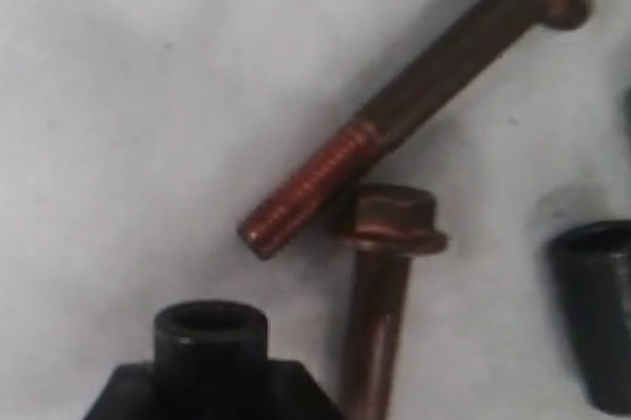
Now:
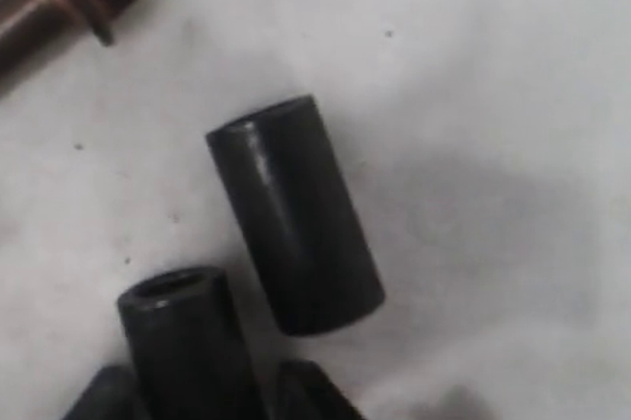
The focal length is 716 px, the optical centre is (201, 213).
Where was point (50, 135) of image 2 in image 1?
[490, 114]
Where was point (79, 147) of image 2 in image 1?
[512, 122]
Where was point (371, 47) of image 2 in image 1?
out of view
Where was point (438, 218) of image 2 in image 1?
out of view
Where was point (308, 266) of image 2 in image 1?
out of view
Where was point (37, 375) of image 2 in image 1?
[477, 321]
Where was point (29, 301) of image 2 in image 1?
[471, 259]
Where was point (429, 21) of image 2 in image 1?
out of view
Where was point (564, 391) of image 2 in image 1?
out of view
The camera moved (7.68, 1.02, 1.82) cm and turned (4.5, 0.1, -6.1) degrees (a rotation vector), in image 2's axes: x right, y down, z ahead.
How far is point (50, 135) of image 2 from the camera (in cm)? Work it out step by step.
Same point in image 1: (490, 114)
Lens distortion: small
Corrected for the turn = (490, 114) rotated by (-4.5, -0.1, 6.1) degrees = (493, 202)
Parallax in x = 493 - 50 = 443 px
Pixels from centre = 493 - 201 = 292 px
Depth = (focal length × move right - pixels from centre × move ahead) / parallax = (716 × 7.68 - 292 × 1.82) / 443 = (5498.88 - 531.44) / 443 = 4967.44 / 443 = 11.2 cm
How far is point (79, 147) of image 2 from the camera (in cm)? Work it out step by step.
Same point in image 1: (512, 122)
Lens distortion: small
Corrected for the turn = (512, 122) rotated by (-4.5, -0.1, 6.1) degrees = (514, 212)
Parallax in x = 514 - 79 = 435 px
Pixels from centre = 514 - 201 = 313 px
Depth = (focal length × move right - pixels from centre × move ahead) / parallax = (716 × 7.68 - 313 × 1.82) / 435 = (5498.88 - 569.66) / 435 = 4929.22 / 435 = 11.3 cm
